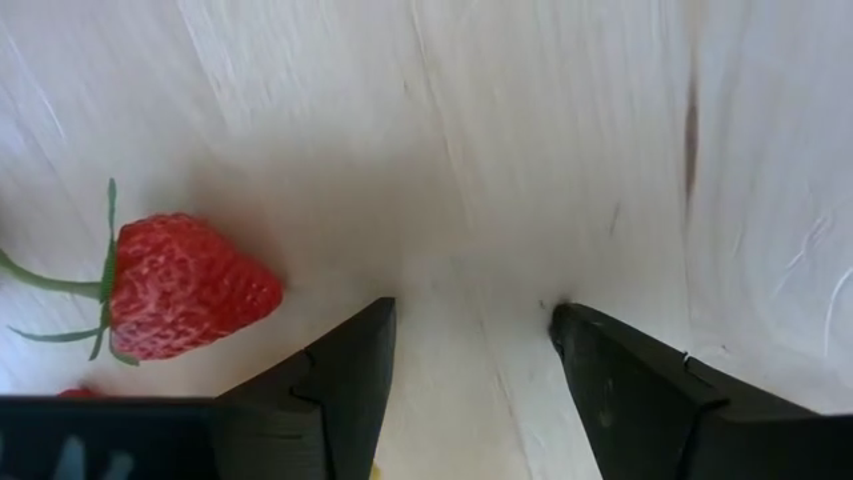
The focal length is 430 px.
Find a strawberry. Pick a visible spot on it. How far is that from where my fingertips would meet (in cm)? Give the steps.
Where the fingertips would meet: at (470, 320), depth ~ 11.0 cm
Strawberry: at (181, 291), depth ~ 8.5 cm
Ahead = object depth - fingertip depth = 8.5 - 11.0 = -2.5 cm
Right of the fingertips ~ -5.9 cm
Down from the fingertips ~ -1.0 cm
Straight-line distance = sqrt(ahead**2 + right**2 + down**2) = sqrt((-2.5)**2 + (-5.9)**2 + (-1.0)**2) = 6.5 cm
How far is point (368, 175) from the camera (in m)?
0.10
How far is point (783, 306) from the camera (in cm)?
10.6
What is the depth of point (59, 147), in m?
0.10
